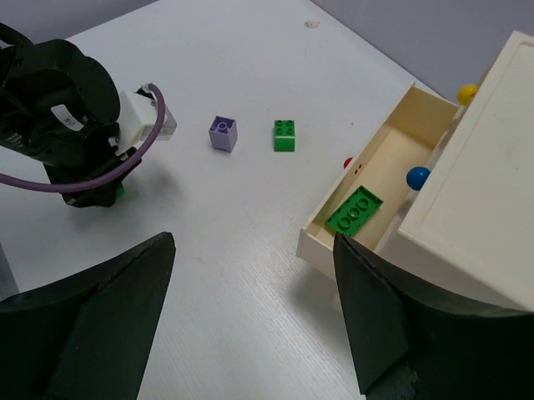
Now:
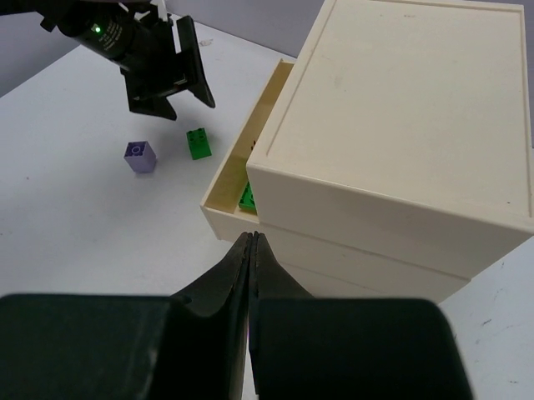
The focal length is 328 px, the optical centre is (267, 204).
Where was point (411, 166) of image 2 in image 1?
out of view
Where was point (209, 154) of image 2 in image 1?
[293, 150]
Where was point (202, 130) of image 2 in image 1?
[292, 122]
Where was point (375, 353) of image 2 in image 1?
on the gripper
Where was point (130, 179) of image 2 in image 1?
[206, 153]
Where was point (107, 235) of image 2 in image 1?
[173, 205]
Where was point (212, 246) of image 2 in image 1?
[276, 249]
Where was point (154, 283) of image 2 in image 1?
[211, 270]
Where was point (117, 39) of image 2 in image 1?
moved
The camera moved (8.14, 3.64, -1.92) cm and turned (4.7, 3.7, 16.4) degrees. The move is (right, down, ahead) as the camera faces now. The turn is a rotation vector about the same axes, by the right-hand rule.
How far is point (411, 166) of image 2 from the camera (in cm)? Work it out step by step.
In image 1: out of view, so can't triangulate
Depth by eye ≈ 20.4 cm
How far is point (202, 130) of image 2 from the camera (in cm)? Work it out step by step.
In image 1: (292, 122)
Lens distortion: small
Corrected for the turn = (292, 122) rotated by (-4.7, -3.7, -16.4) degrees = (251, 149)
Parallax in x = 251 - 202 = 49 px
Pixels from centre = 251 - 267 = -16 px
Depth = (focal length × move right - pixels from centre × move ahead) / parallax = (328 × 8.14 - (-16) × (-1.92)) / 49 = (2669.92 - 30.72) / 49 = 2639.2 / 49 = 53.9 cm
